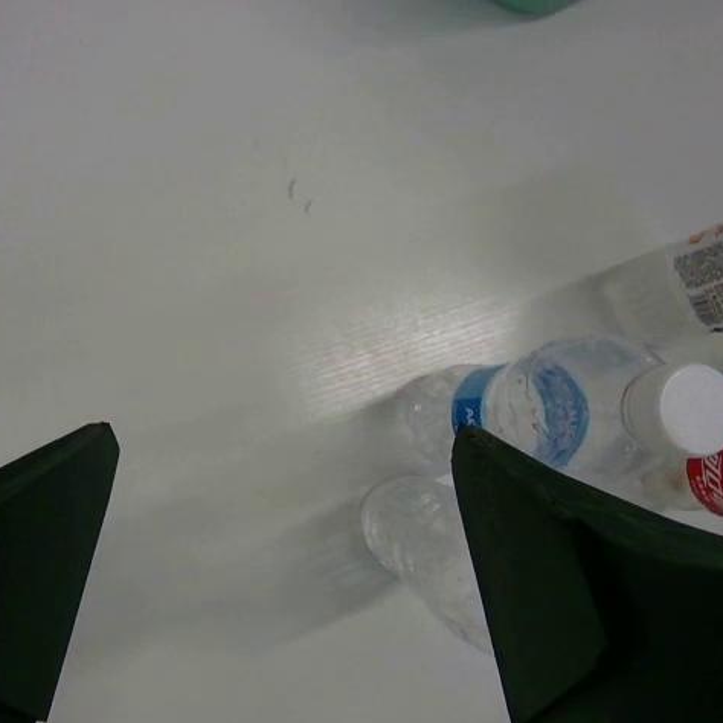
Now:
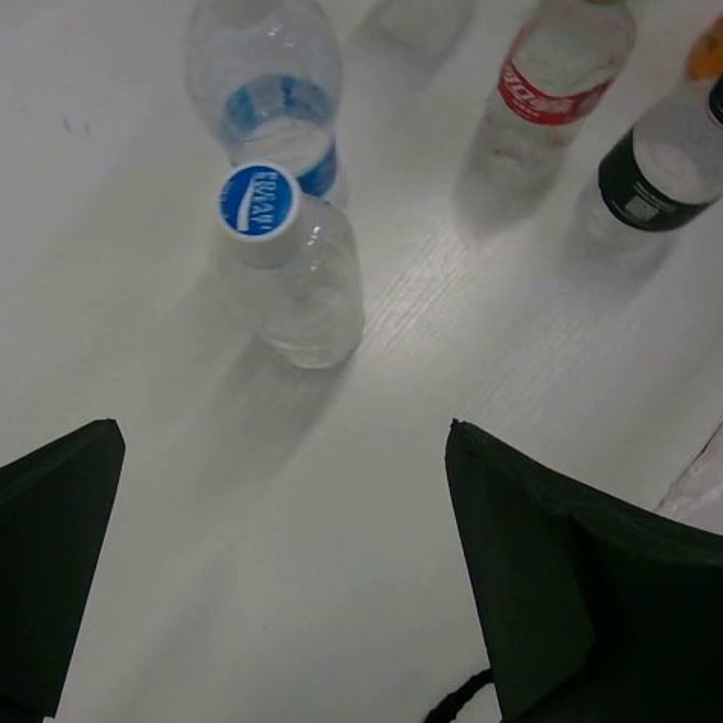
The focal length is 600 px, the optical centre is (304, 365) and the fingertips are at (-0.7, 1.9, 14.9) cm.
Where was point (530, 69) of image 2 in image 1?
out of view
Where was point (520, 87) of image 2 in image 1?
[715, 478]
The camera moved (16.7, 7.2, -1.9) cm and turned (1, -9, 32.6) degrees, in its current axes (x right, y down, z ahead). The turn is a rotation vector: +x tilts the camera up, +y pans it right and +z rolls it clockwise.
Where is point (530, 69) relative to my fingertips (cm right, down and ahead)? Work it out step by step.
Same point in image 1: out of view, so can't triangulate
Depth ≈ 30.7 cm
Right of the camera ≈ 11.7 cm
Down from the camera ≈ -15.3 cm
Offset = (right, down, depth) - fingertips = (11.7, -15.3, 30.7) - (-0.7, 1.9, 14.9) = (12.4, -17.2, 15.8) cm
Would closing now pinch that exact spot? no
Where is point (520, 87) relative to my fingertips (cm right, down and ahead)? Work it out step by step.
Same point in image 1: (715, 478)
Lens distortion: small
Without the rotation = (715, 478) rotated by (-1, 9, -32.6) degrees = (866, 203)
Disparity in x = 866 - 520 = 346 px
Pixels from centre = 866 - 304 = 562 px
Depth = (focal length × move right - pixels from centre × move ahead) / disparity = (600 × 16.7 - 562 × (-1.9)) / 346 = (10020 - (-1067.8)) / 346 = 11087.8 / 346 = 32.0 cm
Right of the camera ≈ 11.7 cm
Down from the camera ≈ -15.0 cm
Offset = (right, down, depth) - fingertips = (11.7, -15.0, 32.0) - (-0.7, 1.9, 14.9) = (12.4, -16.9, 17.1) cm
Would closing now pinch that exact spot? no
